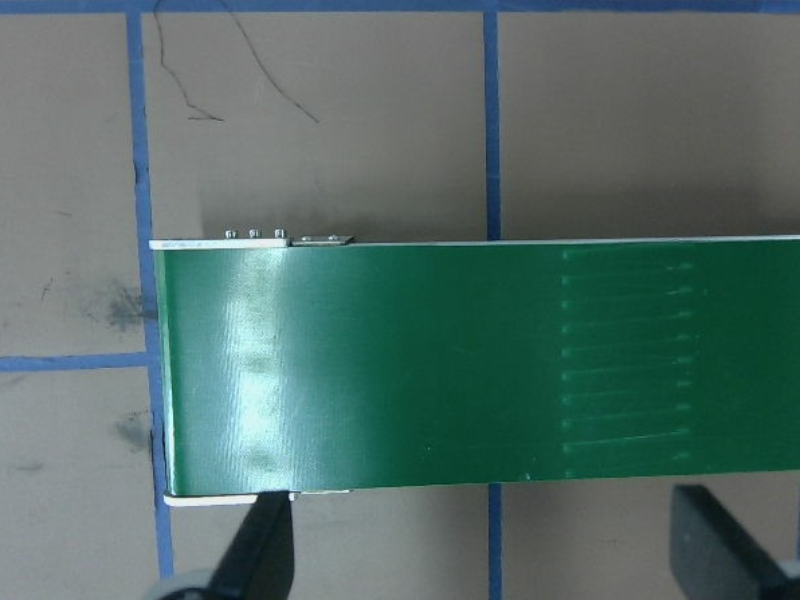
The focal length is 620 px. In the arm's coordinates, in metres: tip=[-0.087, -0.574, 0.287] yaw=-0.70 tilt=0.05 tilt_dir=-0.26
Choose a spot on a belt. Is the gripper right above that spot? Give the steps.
Belt: at (465, 359)
Going straight down, the gripper lands at: (431, 345)
Error right in the image: about 0.021 m
Error up in the image: about -0.009 m
Image right, in the arm's axes = (cos(yaw), sin(yaw)) = (cos(-0.70), sin(-0.70)) = (0.765, -0.644)
Image up, in the arm's axes = (-sin(yaw), cos(yaw)) = (0.644, 0.765)
Move = error right * image right + error up * image up = 0.021 * (0.765, -0.644) + (-0.009) * (0.644, 0.765) = (0.010, -0.020) m
New position = tip + move = (-0.087, -0.574) + (0.010, -0.020) = (-0.077, -0.594) m
Length of the move = sqrt(0.010^2 + (-0.020)^2) = 0.022 m
Lined up (within 0.02 m)? 0.022 >= 0.02, so no
